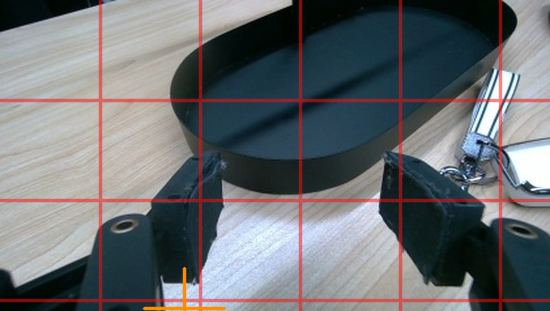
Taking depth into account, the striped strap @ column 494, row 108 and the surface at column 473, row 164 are 45 mm apart.
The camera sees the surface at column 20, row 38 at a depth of 312 mm.
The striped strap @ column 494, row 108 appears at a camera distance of 176 mm.
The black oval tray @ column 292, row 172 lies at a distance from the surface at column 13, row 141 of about 205 mm.
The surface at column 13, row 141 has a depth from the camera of 201 mm.
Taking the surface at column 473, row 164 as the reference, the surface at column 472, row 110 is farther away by 39 mm.
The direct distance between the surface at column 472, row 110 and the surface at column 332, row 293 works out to 164 mm.
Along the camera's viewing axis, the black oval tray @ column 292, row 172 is 145 mm out.
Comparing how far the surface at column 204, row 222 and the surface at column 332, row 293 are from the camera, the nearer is the surface at column 204, row 222.
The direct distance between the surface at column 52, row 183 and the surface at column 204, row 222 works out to 151 mm.
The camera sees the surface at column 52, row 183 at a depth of 174 mm.
